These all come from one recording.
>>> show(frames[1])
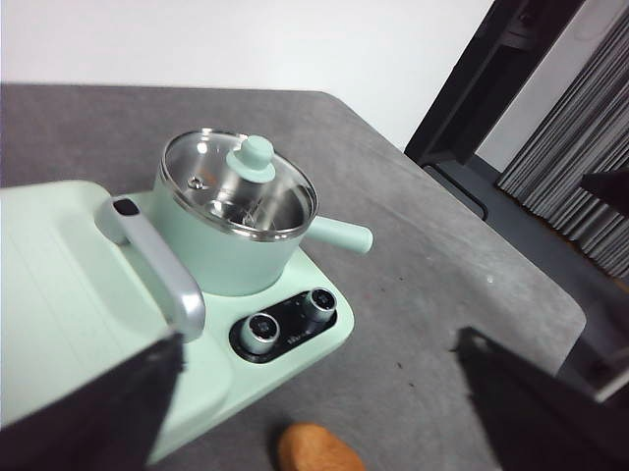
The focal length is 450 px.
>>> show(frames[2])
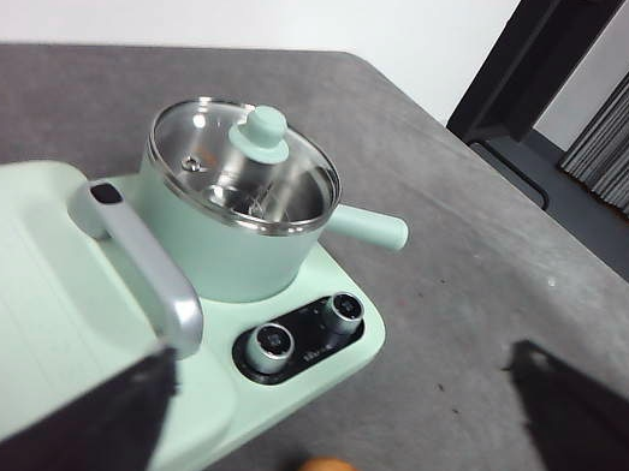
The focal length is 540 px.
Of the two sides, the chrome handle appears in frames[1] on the left.
